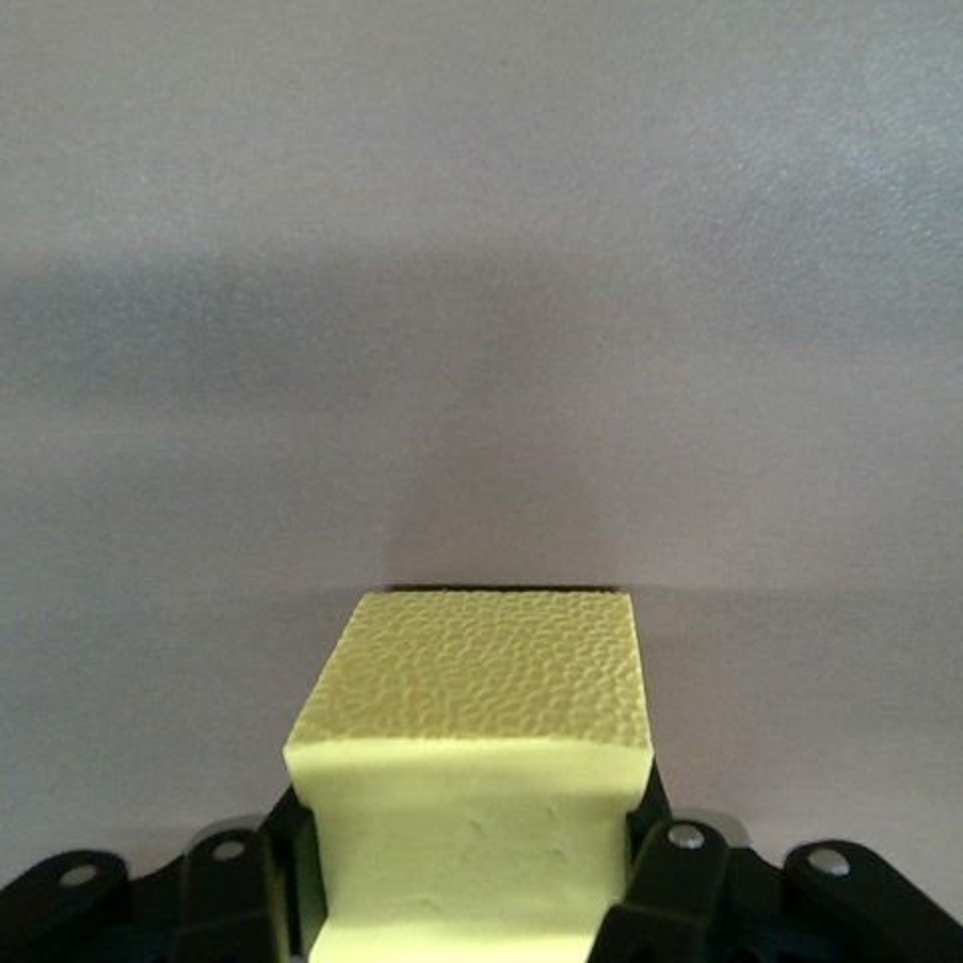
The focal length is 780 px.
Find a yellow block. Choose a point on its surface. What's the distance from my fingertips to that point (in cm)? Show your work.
Where the fingertips would meet: pixel (483, 767), depth ≈ 16.4 cm
Yellow block: pixel (470, 753), depth ≈ 12.5 cm
Forward = object depth − fingertip depth = 12.5 − 16.4 = -3.9 cm
Right of the fingertips ≈ 0.1 cm
Down from the fingertips ≈ -1.7 cm
Distance = √(forward² + right² + down²) = √((-3.9)² + 0.1² + (-1.7)²) = 4.3 cm
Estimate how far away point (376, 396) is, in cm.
17.2
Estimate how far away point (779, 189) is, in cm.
15.6
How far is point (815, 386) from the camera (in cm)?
16.6
